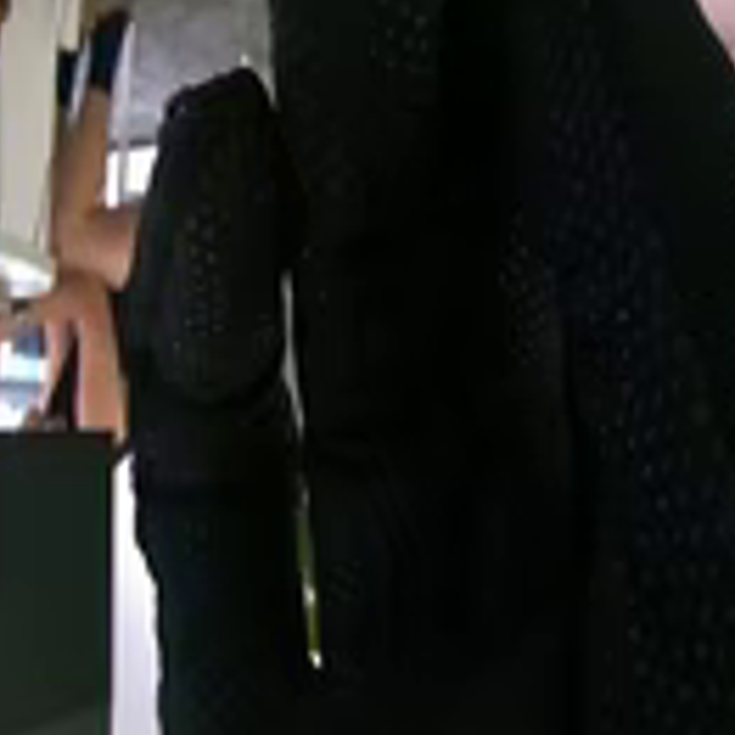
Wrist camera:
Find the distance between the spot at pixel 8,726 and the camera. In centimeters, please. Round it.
63 cm
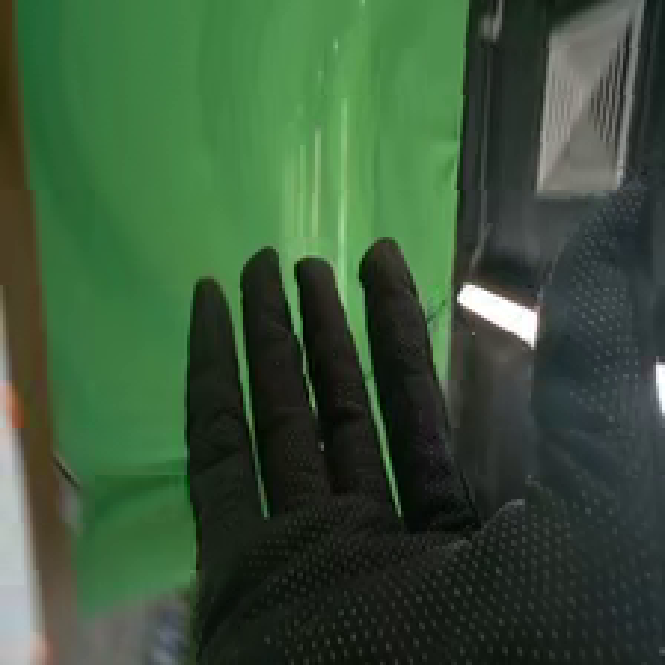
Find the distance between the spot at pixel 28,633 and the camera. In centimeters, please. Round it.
36 cm
